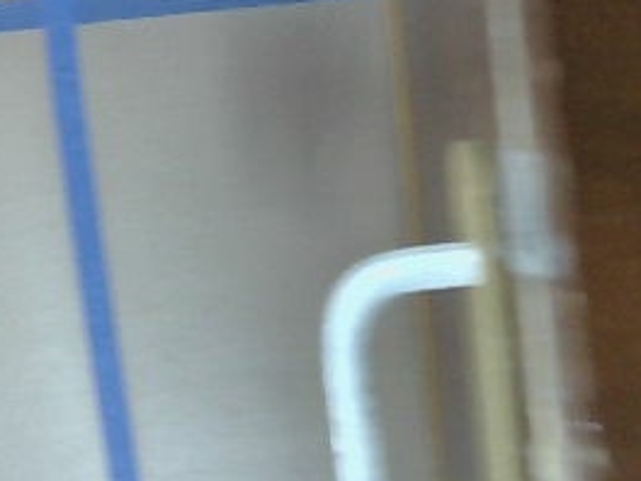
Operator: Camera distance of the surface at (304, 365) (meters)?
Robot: ~0.399 meters
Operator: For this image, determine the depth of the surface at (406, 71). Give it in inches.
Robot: ~14.2 inches
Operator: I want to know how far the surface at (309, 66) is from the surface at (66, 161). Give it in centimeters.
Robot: ~8.8 centimeters
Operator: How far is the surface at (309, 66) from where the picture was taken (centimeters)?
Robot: ~37.9 centimeters
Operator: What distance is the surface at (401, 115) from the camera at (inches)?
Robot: ~14.9 inches
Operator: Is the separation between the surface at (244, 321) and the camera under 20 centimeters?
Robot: nope
